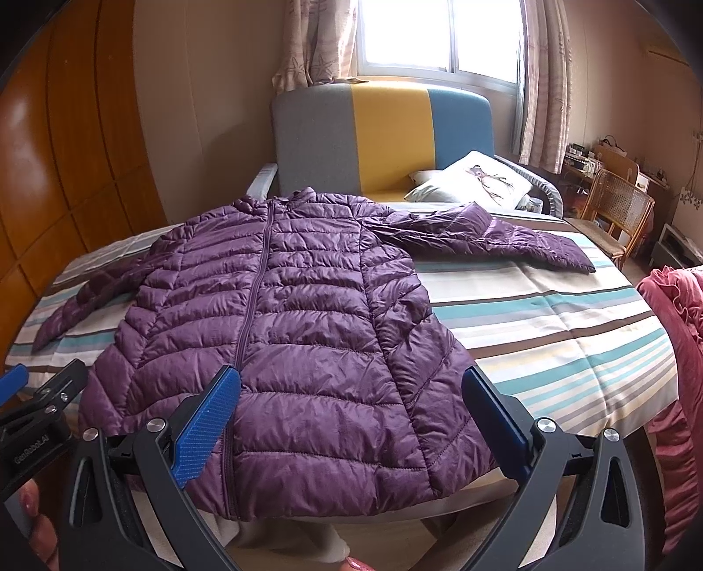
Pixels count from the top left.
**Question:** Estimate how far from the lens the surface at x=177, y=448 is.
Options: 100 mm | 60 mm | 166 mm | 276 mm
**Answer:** 60 mm

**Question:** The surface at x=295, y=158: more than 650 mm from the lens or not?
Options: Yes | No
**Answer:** Yes

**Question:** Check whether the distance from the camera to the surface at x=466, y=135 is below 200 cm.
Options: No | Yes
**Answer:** Yes

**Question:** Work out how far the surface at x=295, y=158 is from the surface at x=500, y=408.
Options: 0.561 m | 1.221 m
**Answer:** 1.221 m

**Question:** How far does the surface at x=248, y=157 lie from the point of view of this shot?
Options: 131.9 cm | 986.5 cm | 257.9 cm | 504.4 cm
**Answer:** 131.9 cm

